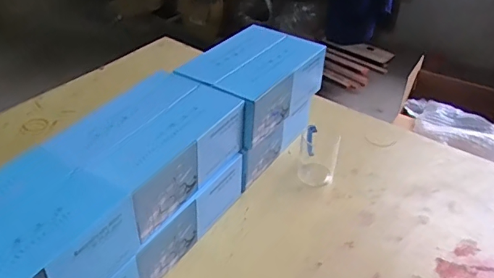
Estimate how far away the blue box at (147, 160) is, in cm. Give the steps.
Endpoints: (134, 208), (243, 103)
Real span ≈ 26.1 cm
Span in the image = √((243 - 134)² + (208 - 103)²) = 151 px
Focal length ≈ 470 px
Distance from the camera = focal length × real span / span in the image = 470 × 26.1 / 151 = 81.2 cm
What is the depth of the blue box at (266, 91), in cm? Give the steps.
Endpoints: (244, 123), (325, 48)
Real span ≈ 24.0 cm
Span in the image = √((325 - 244)² + (123 - 48)²) = 110 px
Distance from the camera = focal length × real span / span in the image = 470 × 24.0 / 110 = 102.5 cm
